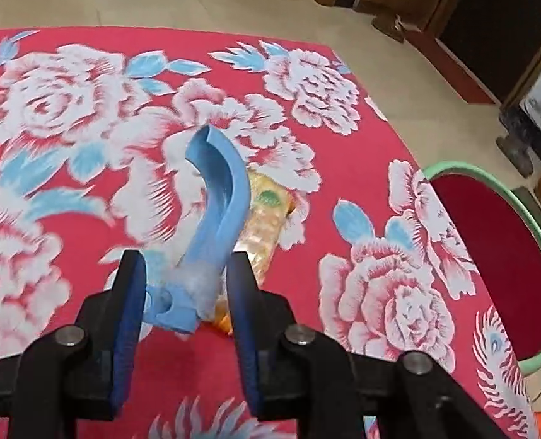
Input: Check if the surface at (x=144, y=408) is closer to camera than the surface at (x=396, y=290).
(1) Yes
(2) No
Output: (1) Yes
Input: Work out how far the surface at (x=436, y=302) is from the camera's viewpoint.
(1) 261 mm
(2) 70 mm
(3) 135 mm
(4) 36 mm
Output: (1) 261 mm
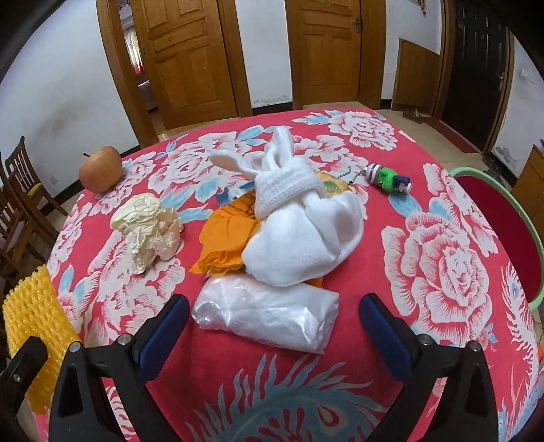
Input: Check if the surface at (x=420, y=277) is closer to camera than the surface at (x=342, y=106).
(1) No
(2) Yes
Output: (2) Yes
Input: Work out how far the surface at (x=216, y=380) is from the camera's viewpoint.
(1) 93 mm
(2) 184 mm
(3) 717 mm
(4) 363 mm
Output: (1) 93 mm
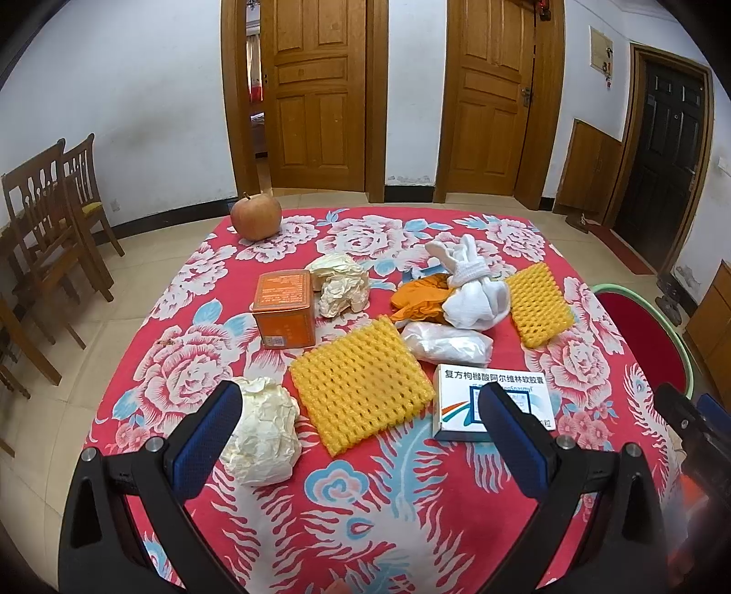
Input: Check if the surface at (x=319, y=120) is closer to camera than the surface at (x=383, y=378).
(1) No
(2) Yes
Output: (1) No
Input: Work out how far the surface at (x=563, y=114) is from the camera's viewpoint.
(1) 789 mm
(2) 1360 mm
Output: (2) 1360 mm
